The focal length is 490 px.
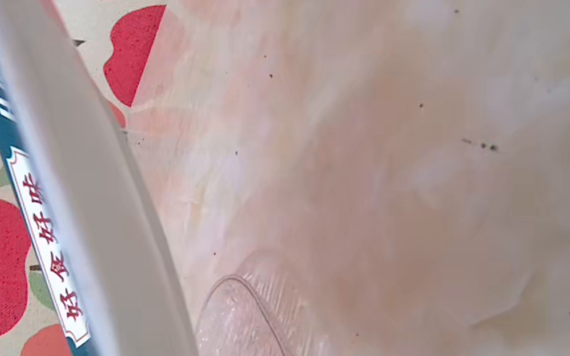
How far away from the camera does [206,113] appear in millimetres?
401

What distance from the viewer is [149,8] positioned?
0.577m

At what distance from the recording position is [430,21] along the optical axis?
0.641 feet

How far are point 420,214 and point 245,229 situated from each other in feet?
0.482

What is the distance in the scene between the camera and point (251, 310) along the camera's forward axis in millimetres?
289

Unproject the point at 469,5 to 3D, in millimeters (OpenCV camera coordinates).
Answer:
(59, -51, 182)

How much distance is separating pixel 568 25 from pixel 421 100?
0.169 feet

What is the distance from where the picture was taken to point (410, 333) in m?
0.178

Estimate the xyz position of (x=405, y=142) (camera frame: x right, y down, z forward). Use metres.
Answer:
(0.044, -0.011, 0.197)

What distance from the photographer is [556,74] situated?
0.150 metres

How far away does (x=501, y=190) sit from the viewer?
0.517ft

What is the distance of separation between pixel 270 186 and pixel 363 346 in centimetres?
11.5

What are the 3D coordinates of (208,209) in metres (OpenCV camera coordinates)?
(-0.061, 0.024, 0.371)

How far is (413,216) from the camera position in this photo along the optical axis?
18.7 cm

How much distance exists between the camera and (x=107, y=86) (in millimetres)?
664
